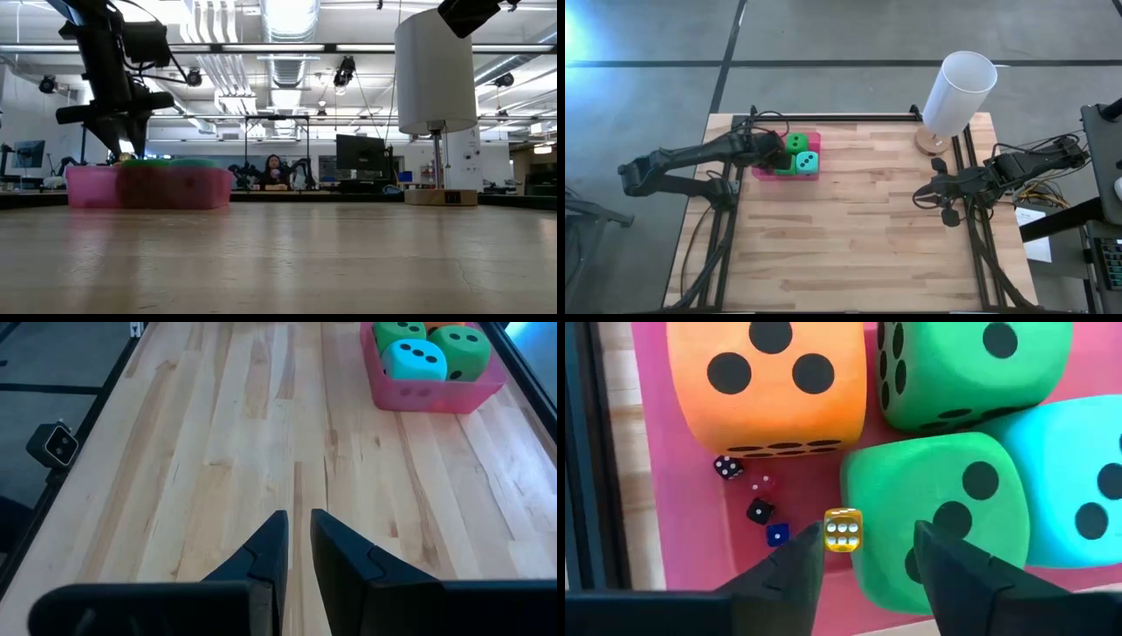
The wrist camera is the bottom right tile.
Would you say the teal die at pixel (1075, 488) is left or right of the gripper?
right
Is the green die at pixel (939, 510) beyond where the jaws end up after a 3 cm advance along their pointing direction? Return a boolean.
false
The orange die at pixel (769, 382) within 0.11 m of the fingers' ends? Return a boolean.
true
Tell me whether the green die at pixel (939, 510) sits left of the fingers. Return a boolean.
false
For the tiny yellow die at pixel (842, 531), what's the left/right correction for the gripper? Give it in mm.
11 mm left
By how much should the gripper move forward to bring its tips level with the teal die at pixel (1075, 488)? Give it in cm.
2.1 cm
